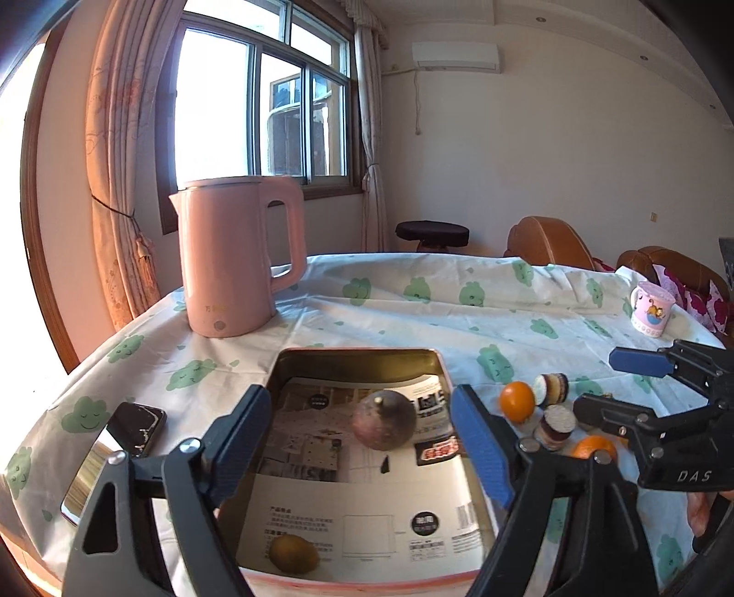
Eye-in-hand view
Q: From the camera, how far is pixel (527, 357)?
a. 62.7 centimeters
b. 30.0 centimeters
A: b
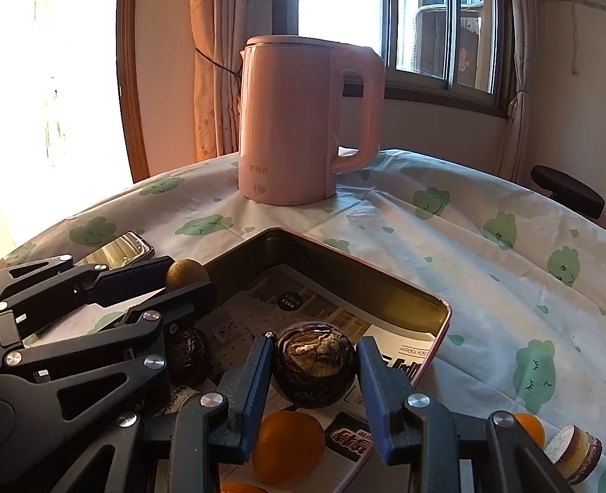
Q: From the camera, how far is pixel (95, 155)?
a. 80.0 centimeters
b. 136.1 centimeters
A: a
